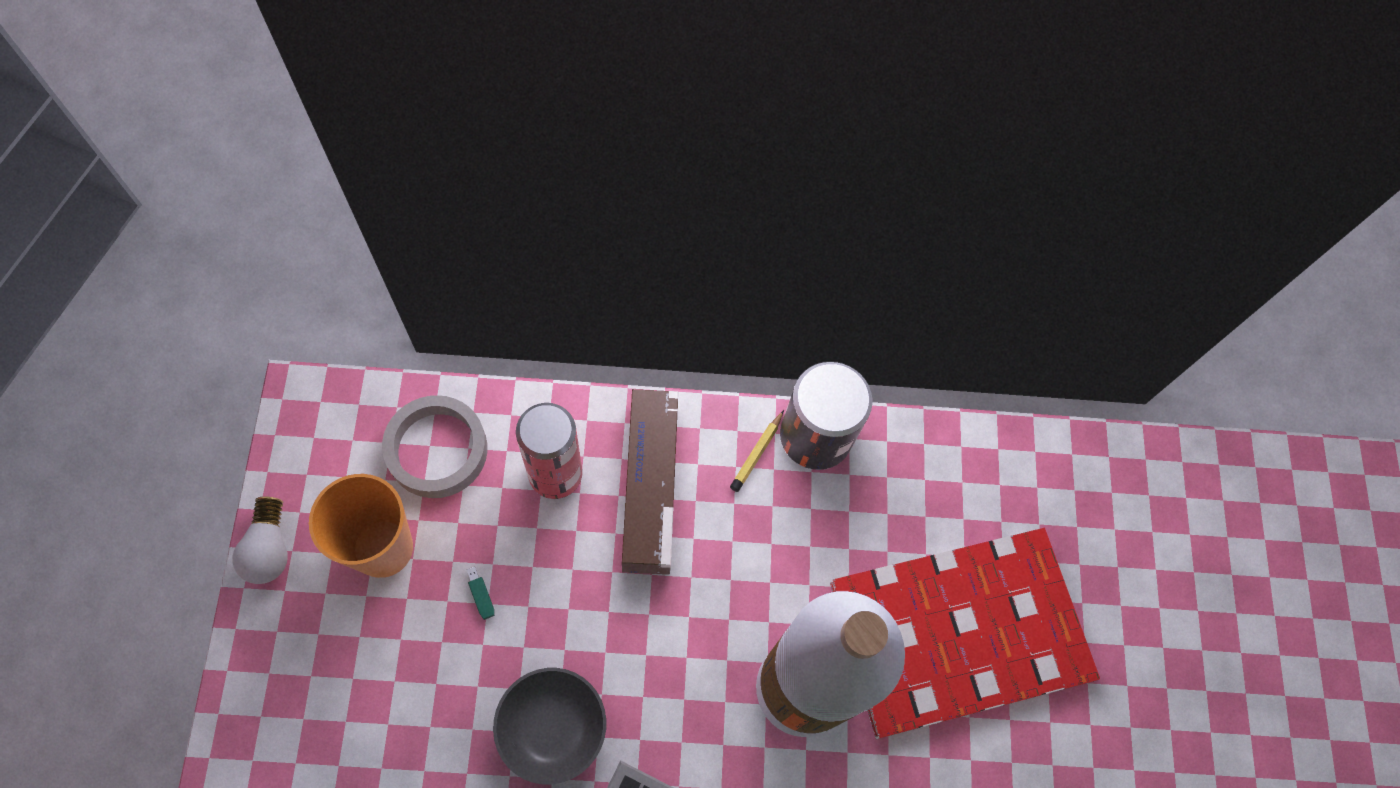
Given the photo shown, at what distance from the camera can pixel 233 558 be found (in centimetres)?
103.5

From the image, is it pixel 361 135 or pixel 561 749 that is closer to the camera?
pixel 561 749

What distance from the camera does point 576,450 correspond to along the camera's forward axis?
1.026 metres

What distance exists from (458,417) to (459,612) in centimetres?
19.3

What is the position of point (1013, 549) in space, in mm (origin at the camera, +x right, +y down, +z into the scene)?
(304, 151, 1099)

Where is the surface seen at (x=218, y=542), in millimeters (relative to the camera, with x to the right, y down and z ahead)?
(-735, 227, 1730)

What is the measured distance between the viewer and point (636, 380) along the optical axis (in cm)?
186.2

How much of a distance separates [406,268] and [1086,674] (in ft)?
3.368

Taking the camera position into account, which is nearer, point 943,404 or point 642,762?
point 642,762

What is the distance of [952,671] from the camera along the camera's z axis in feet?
3.455

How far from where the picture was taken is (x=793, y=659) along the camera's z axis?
830 millimetres

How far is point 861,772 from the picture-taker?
3.385 ft

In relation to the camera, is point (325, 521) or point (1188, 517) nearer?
point (325, 521)

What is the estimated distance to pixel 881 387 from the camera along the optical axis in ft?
6.170

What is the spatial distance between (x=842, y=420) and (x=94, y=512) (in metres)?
1.279

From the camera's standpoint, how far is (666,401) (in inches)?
43.62

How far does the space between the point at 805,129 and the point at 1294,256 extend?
667mm
